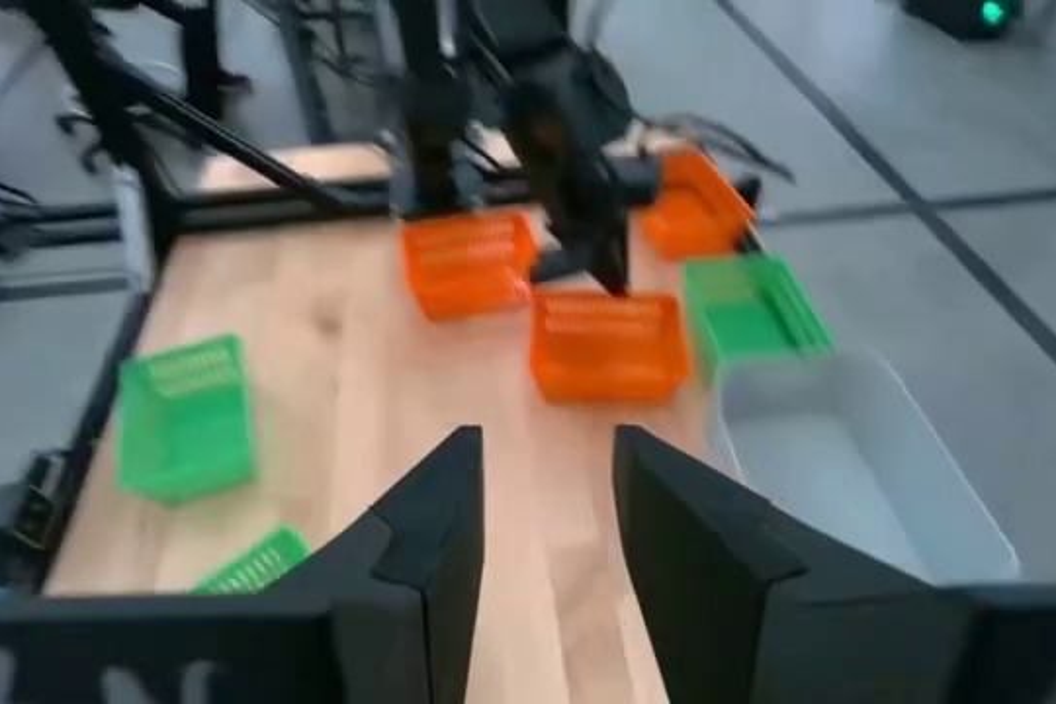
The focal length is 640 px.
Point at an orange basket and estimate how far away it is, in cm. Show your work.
Location: (609, 354)
Edges: (532, 345), (685, 348)
Apparent size = √((685 - 532)² + (348 - 345)²) = 153 px
Physical size ≈ 15.2 cm
Distance from the camera = focal length · physical size / apparent size = 640 · 15.2 / 153 = 63.6 cm
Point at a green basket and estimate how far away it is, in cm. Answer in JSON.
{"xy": [188, 439], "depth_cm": 63.0}
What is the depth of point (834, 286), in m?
1.81
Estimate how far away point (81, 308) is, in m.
1.88
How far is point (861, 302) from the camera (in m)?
1.77
